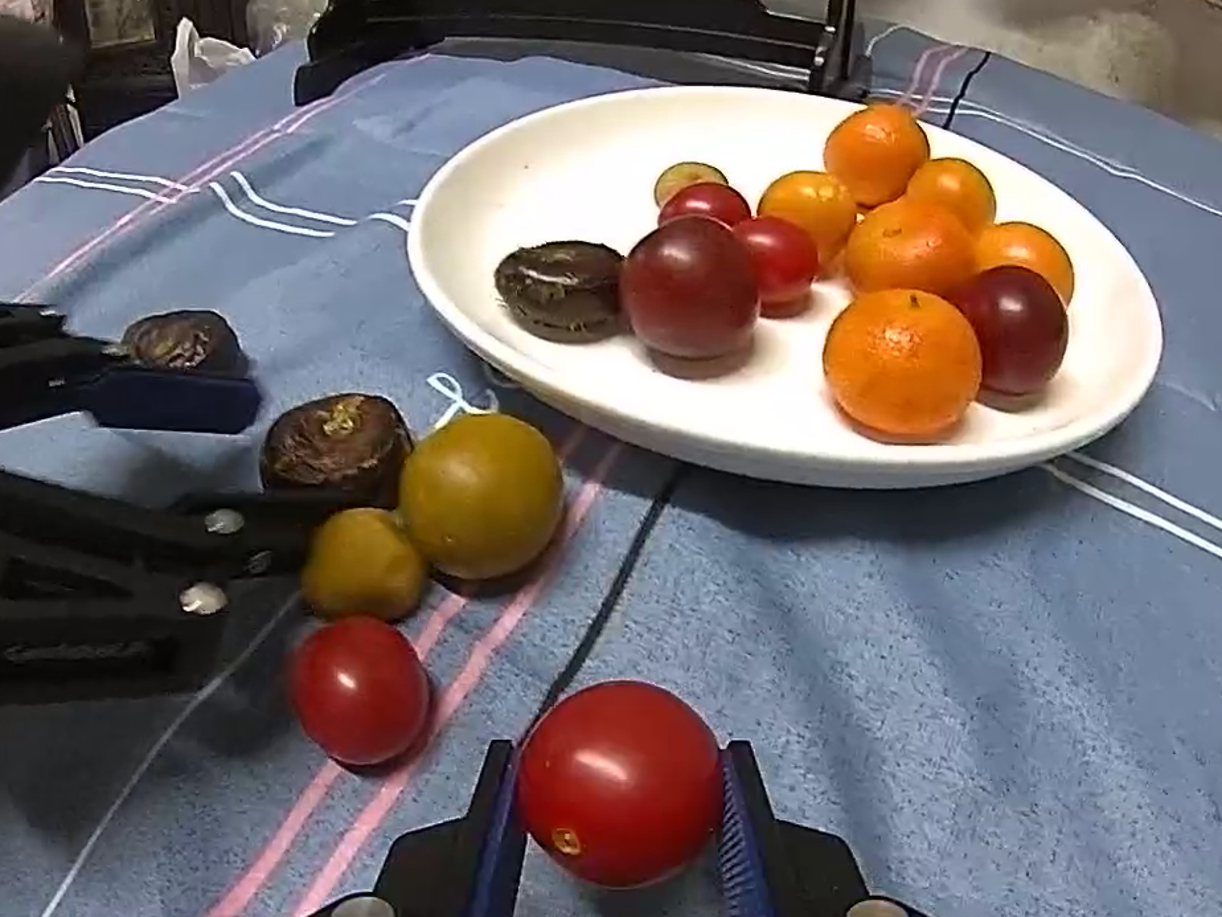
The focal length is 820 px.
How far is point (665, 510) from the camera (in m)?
0.203
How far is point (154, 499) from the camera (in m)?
0.215
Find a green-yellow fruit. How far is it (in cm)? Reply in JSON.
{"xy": [480, 496], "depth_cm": 17.5}
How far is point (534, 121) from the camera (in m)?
0.302
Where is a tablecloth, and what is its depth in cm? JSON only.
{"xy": [1145, 720], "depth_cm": 16.2}
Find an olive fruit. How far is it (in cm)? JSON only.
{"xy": [364, 565], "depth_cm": 17.8}
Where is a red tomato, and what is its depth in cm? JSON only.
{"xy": [619, 785], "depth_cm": 10.8}
